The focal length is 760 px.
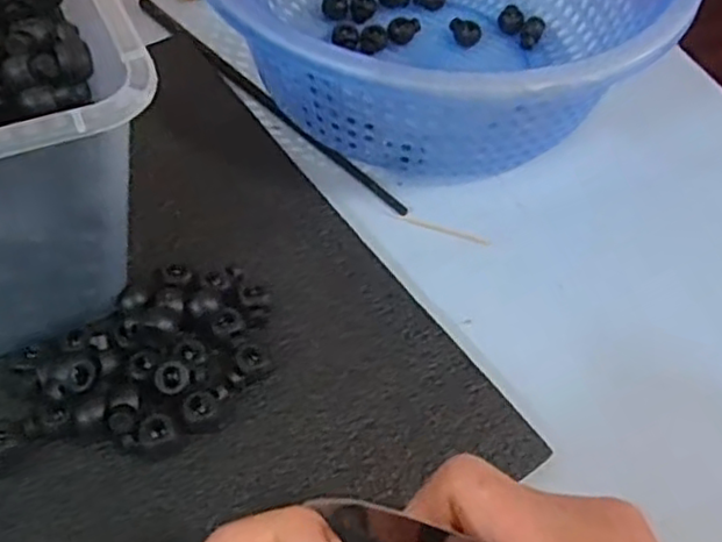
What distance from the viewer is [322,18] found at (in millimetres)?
531

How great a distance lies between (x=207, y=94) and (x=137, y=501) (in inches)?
9.50

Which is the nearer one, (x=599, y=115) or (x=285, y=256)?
(x=285, y=256)

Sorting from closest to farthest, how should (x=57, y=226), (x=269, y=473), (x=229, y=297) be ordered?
(x=57, y=226)
(x=269, y=473)
(x=229, y=297)

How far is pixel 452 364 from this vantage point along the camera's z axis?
362mm

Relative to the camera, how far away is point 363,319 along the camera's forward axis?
0.38 metres

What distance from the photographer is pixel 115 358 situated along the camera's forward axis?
337 mm

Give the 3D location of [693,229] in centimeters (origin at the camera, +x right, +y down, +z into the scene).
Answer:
(18.8, -2.3, 42.7)

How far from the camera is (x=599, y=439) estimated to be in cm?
36.1

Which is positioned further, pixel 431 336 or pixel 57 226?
pixel 431 336

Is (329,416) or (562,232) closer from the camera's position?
(329,416)

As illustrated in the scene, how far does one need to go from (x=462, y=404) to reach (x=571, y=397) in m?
0.06

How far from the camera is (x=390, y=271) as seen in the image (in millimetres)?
393

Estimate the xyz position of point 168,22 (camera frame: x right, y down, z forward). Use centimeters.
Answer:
(-13.1, -16.9, 51.3)

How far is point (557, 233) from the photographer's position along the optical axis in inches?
16.68

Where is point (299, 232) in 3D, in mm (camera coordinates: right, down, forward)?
(-32, -21, 404)

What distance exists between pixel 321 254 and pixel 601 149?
0.18 metres

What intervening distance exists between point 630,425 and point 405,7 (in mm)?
314

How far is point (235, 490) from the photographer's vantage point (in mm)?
322

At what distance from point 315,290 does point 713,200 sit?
241 mm

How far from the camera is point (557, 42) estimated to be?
524 millimetres

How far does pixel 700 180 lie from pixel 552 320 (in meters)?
0.14

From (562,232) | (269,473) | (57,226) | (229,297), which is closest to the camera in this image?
(57,226)
